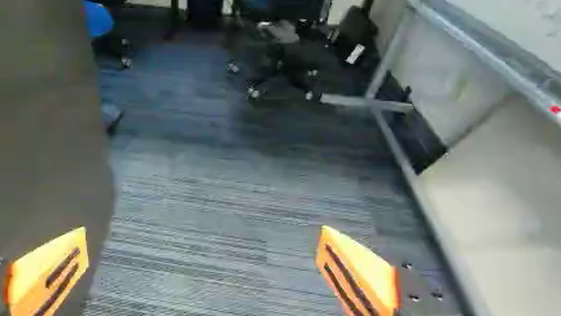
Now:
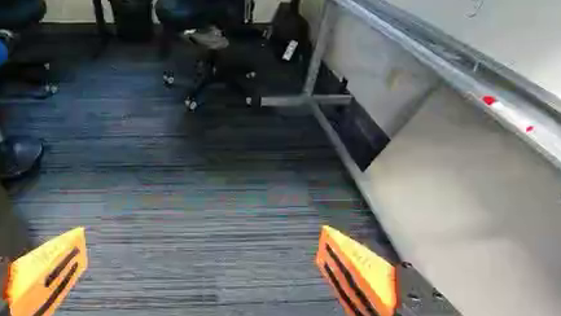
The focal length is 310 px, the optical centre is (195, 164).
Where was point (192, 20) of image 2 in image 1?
[269, 13]
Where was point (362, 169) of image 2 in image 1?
[416, 172]
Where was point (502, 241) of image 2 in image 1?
[547, 247]
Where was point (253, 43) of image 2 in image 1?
[319, 43]
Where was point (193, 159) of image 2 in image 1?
[252, 142]
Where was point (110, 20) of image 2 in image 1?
[183, 6]
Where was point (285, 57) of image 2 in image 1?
[349, 60]
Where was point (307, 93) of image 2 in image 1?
[369, 97]
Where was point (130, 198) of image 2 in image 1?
[193, 166]
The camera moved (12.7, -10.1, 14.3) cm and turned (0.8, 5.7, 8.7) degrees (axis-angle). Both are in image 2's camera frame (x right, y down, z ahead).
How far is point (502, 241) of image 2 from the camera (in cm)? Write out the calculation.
In image 1: (547, 247)
Lens distortion: too large to triangulate
Estimated depth ≈ 79.6 cm
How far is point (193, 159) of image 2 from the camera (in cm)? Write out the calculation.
In image 1: (252, 142)
Lens distortion: small
With the camera's turn undone = (252, 142) rotated by (-0.8, -5.7, -8.7) degrees = (217, 141)
Shift in x = 217 - 193 = 24 px
Pixels from centre = 217 - 195 = 22 px
Depth = (focal length · move right - pixels from centre · move ahead) / shift = (310 · 12.7 - 22 · 14.3) / 24 = (3937 - 314.6) / 24 = 3622.4 / 24 = 150.9 cm
